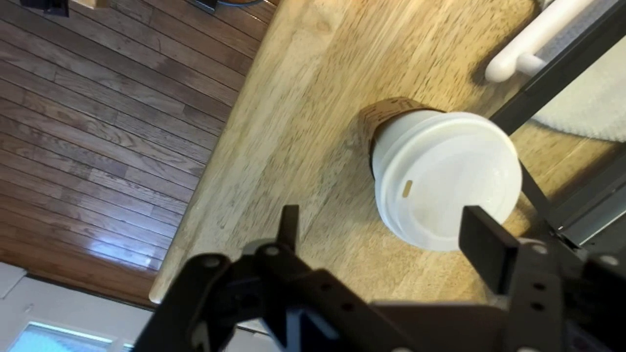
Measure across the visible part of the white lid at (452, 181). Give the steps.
Actual span ≈ 8.3 cm
Edge pixels: (386, 224), (511, 144)
Span in pixels = √((511 - 386)² + (224 - 144)²) = 148 px
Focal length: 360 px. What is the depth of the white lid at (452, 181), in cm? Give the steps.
Distance from the camera = focal length · actual span / span in pixels = 360 · 8.3 / 148 = 20.2 cm
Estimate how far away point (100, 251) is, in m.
1.45
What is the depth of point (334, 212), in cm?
34.4
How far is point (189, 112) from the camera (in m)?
1.25
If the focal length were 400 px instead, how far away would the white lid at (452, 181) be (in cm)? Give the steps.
Distance from the camera = focal length · actual span / span in pixels = 400 · 8.3 / 148 = 22.4 cm
